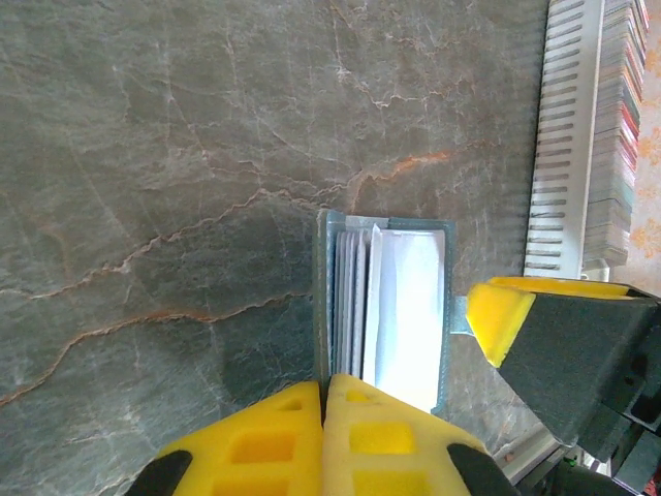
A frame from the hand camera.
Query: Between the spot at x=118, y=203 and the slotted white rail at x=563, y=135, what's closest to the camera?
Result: spot at x=118, y=203
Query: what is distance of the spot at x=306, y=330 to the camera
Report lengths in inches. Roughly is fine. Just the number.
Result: 6
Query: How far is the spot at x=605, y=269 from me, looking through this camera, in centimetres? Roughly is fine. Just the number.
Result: 28
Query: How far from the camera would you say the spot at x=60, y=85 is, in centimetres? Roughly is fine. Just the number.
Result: 9
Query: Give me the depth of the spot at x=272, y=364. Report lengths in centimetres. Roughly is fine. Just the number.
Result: 14
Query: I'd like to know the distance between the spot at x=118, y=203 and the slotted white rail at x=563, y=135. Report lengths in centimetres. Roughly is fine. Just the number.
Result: 31
